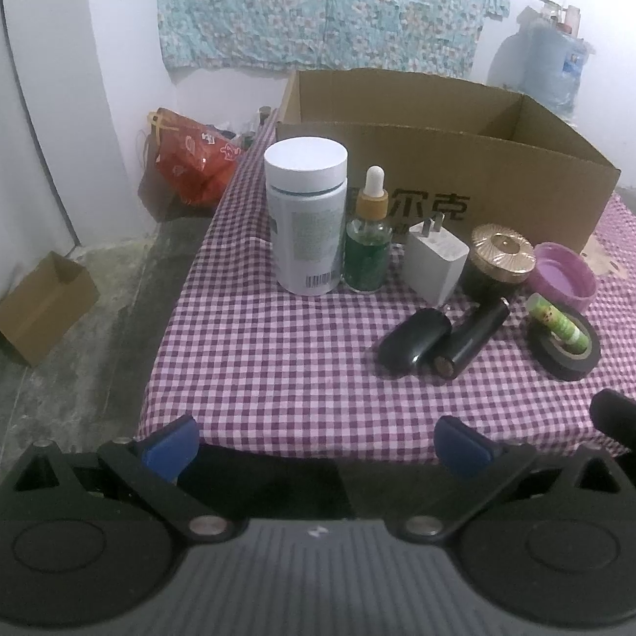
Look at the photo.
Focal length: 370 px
In the camera's frame, moving the purple lid at (563,277) to where the open cardboard box at (499,196) is takes 8.2 centimeters left, 6.4 centimeters up and 2.3 centimeters back.
versus the red bag at (193,157), the gold-lidded jar in camera depth: closer
the location of the white bottle at (306,215) relative to the gold-lidded jar at (502,260), in camera left/right, up/down, forward/back: 14.6 centimeters left, 1.8 centimeters up and 2.9 centimeters back
Vertical direction in the photo, the green dropper bottle at (368,235) to the black case at (411,340): down.
The side of the image the purple lid must move toward to reach the black case at (411,340) is the left.
